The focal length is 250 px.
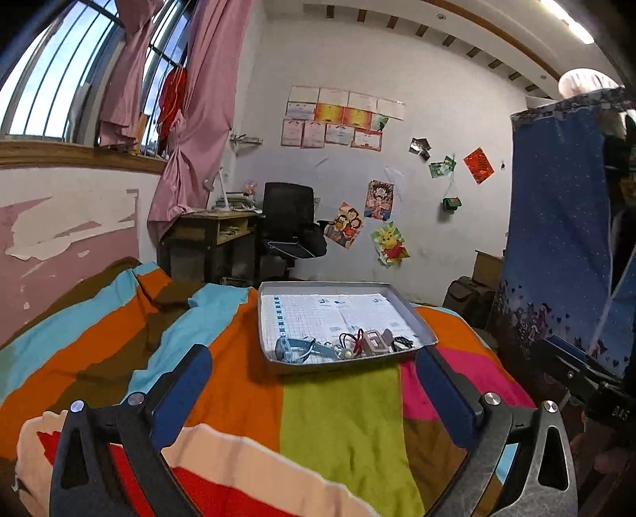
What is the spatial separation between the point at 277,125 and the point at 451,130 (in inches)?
70.41

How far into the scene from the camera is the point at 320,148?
6.738 ft

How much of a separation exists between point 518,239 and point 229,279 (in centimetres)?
229.0

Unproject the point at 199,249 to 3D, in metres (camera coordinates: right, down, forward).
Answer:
(-0.583, -0.140, 1.141)

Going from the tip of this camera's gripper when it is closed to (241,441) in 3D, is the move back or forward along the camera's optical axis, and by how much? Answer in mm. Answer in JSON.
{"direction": "forward", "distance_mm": 139}

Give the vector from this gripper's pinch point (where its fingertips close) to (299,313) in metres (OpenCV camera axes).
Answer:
(-0.032, 0.044, 0.391)

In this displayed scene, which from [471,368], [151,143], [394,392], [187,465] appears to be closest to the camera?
[187,465]

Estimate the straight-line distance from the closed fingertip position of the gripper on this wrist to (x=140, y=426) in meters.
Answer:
0.097

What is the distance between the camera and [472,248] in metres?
2.229

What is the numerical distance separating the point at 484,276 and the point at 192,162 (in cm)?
210.8

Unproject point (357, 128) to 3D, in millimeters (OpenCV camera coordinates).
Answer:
(409, -1409, 1984)

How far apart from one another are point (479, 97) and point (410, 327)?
3.065 meters

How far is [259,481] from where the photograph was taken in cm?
22.4

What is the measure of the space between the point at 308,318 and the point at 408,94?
8.409 ft

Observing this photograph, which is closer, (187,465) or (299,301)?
(187,465)

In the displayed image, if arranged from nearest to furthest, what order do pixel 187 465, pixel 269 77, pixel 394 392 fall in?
pixel 187 465 < pixel 394 392 < pixel 269 77

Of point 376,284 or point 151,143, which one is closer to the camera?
point 376,284

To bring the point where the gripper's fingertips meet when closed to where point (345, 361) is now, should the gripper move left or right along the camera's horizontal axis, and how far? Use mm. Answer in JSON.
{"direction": "right", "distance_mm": 51}

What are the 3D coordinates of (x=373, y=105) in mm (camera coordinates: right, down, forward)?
(576, -1673, 1908)

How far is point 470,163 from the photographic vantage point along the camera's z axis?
6.554ft

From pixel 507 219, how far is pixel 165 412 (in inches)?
124.27

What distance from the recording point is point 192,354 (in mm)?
93

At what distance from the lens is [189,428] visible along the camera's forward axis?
0.277 metres

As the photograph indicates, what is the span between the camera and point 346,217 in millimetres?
2219

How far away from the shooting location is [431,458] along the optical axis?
0.920ft

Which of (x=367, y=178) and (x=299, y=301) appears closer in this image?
(x=299, y=301)

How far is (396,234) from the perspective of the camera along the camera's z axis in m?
2.237
